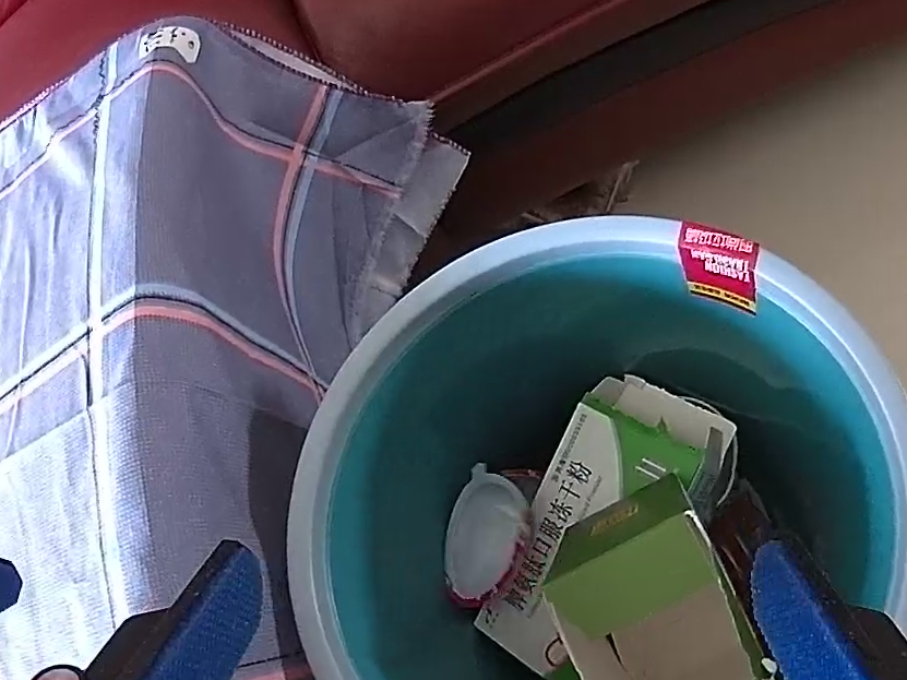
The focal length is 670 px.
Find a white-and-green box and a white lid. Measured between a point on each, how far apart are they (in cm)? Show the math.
White-and-green box: at (606, 460), depth ≈ 33.0 cm
White lid: at (484, 538), depth ≈ 35.5 cm
Gap across the image ≈ 7.7 cm
Depth gap = 35.5 − 33.0 = 2.5 cm
Straight-line distance = √(gap across the image² + depth gap²) = √(7.7² + 2.5²) = 8.1 cm
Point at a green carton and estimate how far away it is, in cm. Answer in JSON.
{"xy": [645, 576], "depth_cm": 21.8}
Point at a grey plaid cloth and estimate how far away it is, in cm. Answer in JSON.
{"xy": [82, 337], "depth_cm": 24.7}
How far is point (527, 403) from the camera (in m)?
0.355
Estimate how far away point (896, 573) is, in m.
0.189
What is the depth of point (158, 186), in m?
0.275
